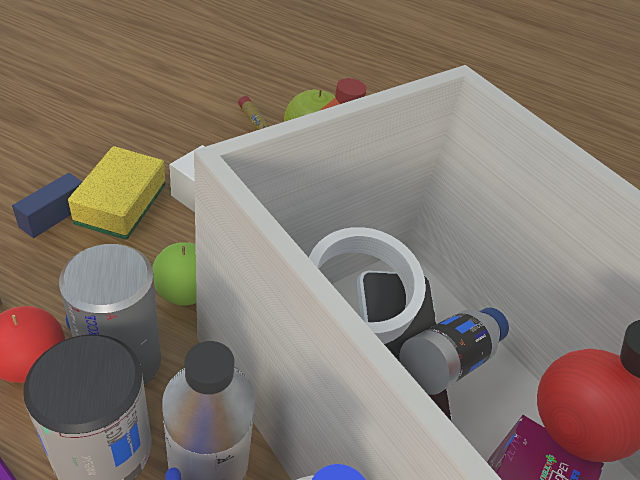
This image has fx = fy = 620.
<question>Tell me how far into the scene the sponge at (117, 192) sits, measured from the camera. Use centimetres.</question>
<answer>63.2 cm</answer>
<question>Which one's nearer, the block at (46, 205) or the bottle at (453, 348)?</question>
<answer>the bottle</answer>
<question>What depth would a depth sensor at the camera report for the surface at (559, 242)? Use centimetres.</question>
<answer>50.6 cm</answer>
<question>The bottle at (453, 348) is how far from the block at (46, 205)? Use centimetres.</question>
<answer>41.7 cm</answer>
